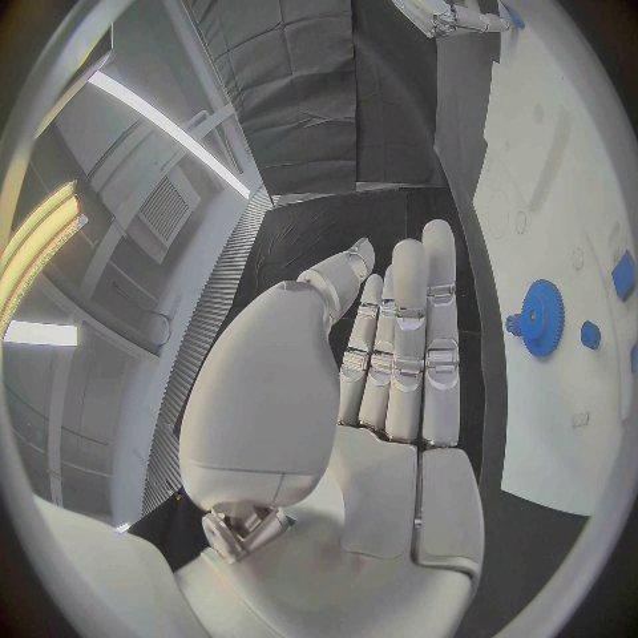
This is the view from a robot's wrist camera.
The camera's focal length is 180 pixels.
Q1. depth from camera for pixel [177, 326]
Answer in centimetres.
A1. 117.8 centimetres

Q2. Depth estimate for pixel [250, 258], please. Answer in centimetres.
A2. 117.9 centimetres

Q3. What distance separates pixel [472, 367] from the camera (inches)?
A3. 21.6 inches

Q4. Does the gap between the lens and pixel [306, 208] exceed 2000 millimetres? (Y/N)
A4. N

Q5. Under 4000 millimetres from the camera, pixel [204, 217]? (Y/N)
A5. Y

